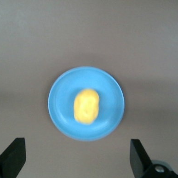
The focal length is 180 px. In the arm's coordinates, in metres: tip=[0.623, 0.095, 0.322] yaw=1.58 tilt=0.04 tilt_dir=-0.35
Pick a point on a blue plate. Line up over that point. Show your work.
Blue plate: pixel (62, 105)
Going straight down, the gripper lands at: (87, 82)
Offset right in the image ~ -0.068 m
Offset up in the image ~ -0.060 m
Image right, in the arm's axes = (cos(yaw), sin(yaw)) = (cos(1.58), sin(1.58)) = (-0.009, 1.000)
Image up, in the arm's axes = (-sin(yaw), cos(yaw)) = (-1.000, -0.009)
Move = offset right * image right + offset up * image up = -0.068 * (-0.009, 1.000) + (-0.060) * (-1.000, -0.009) = (0.061, -0.067) m
New position = tip + move = (0.623, 0.095) + (0.061, -0.067) = (0.684, 0.028) m
Length of the move = sqrt(0.061**2 + (-0.067)**2) = 0.091 m
Lined up already (within 0.02 m)? 0.091 >= 0.02, so no
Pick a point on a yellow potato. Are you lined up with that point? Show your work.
Yellow potato: pixel (86, 105)
Going straight down, the gripper lands at: (87, 82)
Offset right in the image ~ -0.001 m
Offset up in the image ~ -0.049 m
Image right, in the arm's axes = (cos(yaw), sin(yaw)) = (cos(1.58), sin(1.58)) = (-0.009, 1.000)
Image up, in the arm's axes = (-sin(yaw), cos(yaw)) = (-1.000, -0.009)
Move = offset right * image right + offset up * image up = -0.001 * (-0.009, 1.000) + (-0.049) * (-1.000, -0.009) = (0.049, -0.001) m
New position = tip + move = (0.623, 0.095) + (0.049, -0.001) = (0.672, 0.094) m
Length of the move = sqrt(0.049**2 + (-0.001)**2) = 0.049 m
Lined up (within 0.02 m)? 0.049 >= 0.02, so no
